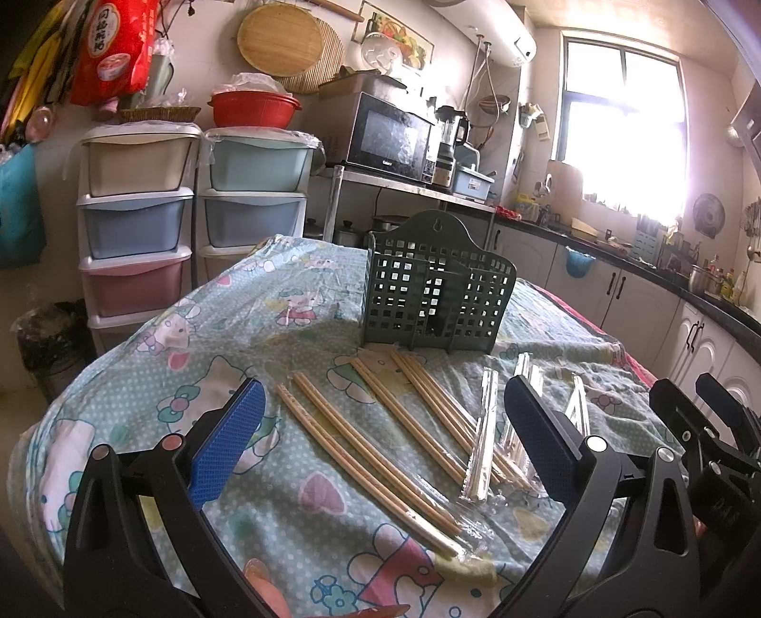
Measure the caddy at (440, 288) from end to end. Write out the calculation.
Actual size ≈ 17.4 cm
Opposite edges: (436, 348), (446, 212)
Apparent size = √((446 - 436)² + (348 - 212)²) = 136 px
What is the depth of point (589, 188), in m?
1.64
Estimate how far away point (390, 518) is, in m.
0.14
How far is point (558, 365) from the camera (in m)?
0.36
